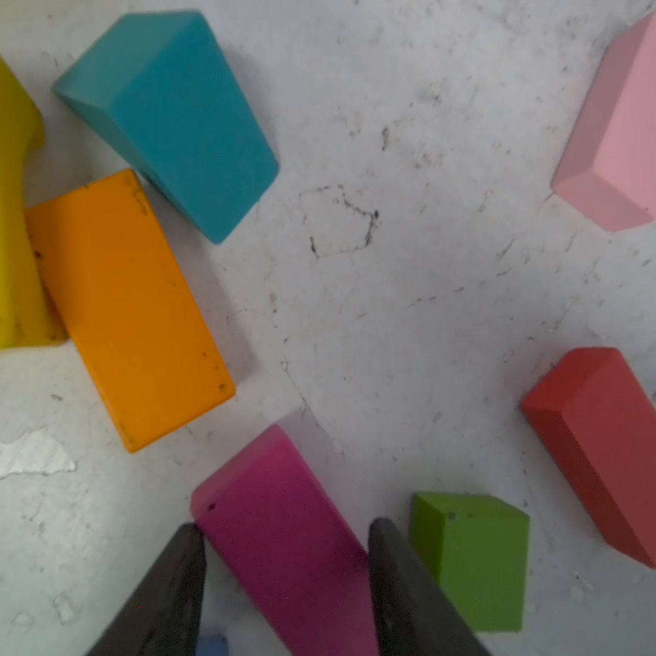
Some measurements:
A person stands opposite the camera, facing it. Is 'reach right from the pink block at (638, 115)' the right advice for getting the teal block at (150, 87)?
Answer:
Yes.
Would a line sliding down from the top of the photo reach the pink block at (638, 115) before the red block at (589, 411)?
Answer:
Yes.
If the green block at (466, 532) is dragged toward the teal block at (150, 87), which side of the green block at (466, 532) trails, left or right?
Answer:
Right.
Does the teal block at (150, 87) fail to be farther from the camera than the pink block at (638, 115)?
Answer:
Yes.
If you number the objects in this photo along a horizontal line so that the green block at (466, 532) gets a larger number than the red block at (589, 411), do you start counting from the left or right?
Answer:
Right.
After a quarter turn clockwise of the image, which of the green block at (466, 532) or the pink block at (638, 115) lies closer to the right edge?
Answer:
The pink block.
